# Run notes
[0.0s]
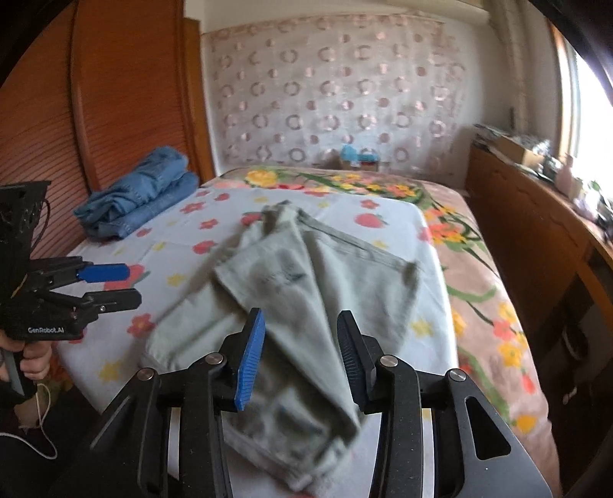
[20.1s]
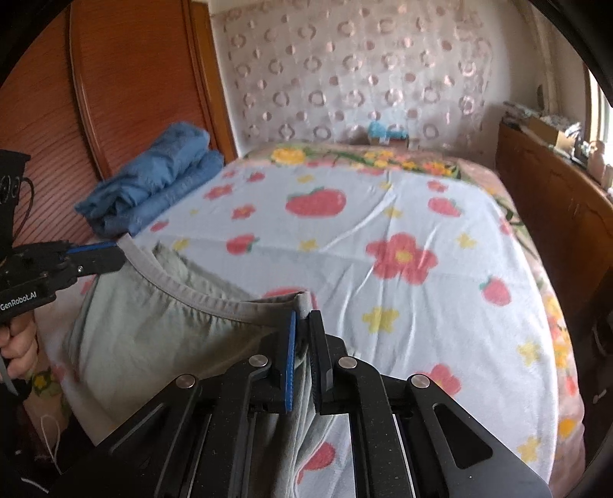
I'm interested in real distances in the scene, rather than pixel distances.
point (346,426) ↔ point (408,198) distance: 11 inches
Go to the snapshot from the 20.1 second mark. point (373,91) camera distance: 59 inches
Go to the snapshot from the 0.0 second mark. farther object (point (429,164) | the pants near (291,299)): Point (429,164)
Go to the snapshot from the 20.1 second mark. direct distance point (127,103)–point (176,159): 29 inches
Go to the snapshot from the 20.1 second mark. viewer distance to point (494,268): 7 inches
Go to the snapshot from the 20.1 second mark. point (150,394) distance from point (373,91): 81 inches
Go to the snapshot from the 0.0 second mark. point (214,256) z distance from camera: 12 inches
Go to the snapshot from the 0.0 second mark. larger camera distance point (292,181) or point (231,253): Point (292,181)
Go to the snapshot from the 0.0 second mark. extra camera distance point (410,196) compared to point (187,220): 28 inches
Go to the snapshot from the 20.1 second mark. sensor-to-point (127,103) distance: 24 inches
